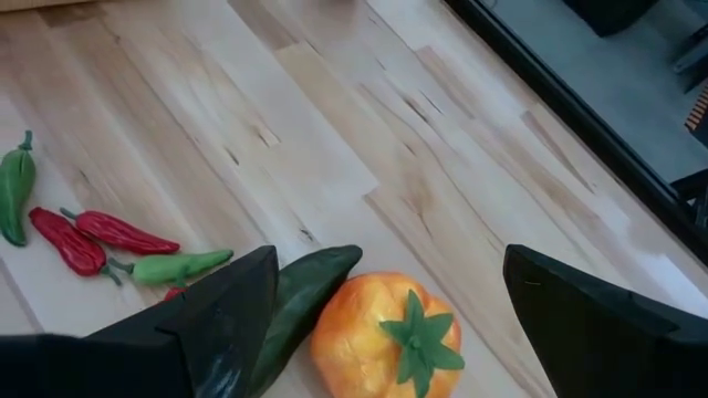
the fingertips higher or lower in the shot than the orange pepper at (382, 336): higher
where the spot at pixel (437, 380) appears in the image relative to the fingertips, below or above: below
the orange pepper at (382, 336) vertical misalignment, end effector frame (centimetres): 6.6 down
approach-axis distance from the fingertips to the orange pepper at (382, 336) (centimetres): 4.3
